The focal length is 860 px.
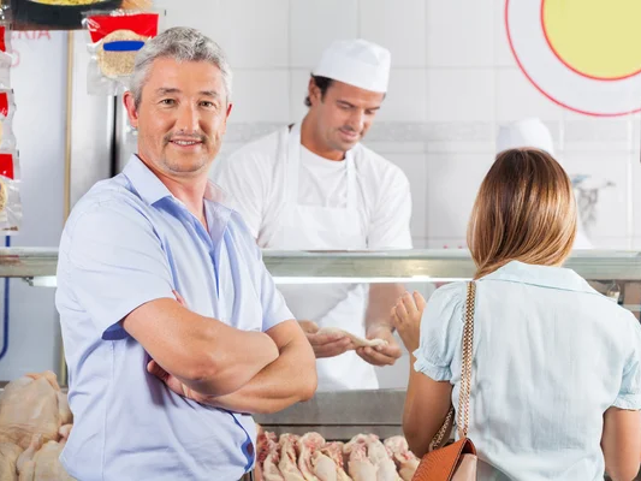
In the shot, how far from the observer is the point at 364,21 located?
415 centimetres

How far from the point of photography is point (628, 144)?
4.20m

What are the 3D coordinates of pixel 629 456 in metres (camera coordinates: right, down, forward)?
(0.64, 0.45, 1.79)

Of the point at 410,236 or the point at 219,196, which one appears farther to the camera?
the point at 410,236

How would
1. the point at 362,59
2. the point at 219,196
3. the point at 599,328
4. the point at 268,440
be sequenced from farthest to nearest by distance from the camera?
the point at 362,59, the point at 268,440, the point at 219,196, the point at 599,328

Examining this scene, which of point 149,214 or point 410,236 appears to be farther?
point 410,236

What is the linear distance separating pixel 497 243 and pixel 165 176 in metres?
0.71

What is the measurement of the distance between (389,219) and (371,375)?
4.83 ft

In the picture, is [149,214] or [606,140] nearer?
[149,214]

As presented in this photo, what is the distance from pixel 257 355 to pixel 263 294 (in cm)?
28

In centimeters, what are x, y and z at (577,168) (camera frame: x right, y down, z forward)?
(126, -35, 420)

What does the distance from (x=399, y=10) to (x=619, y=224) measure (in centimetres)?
149

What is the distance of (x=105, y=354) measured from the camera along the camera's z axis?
1.68 meters

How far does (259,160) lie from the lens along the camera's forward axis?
3.72m

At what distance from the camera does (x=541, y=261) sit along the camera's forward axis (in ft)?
5.64

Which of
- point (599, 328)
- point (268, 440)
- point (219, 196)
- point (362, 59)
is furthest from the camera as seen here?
point (362, 59)

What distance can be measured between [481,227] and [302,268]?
2.06 ft

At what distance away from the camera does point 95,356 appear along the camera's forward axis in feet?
5.54

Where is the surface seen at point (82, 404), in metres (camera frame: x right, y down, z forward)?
(-0.47, 0.32, 1.71)

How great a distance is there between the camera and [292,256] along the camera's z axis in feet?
7.43

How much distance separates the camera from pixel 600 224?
420 cm

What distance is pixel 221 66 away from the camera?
1855 millimetres

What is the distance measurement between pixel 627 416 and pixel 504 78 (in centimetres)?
271
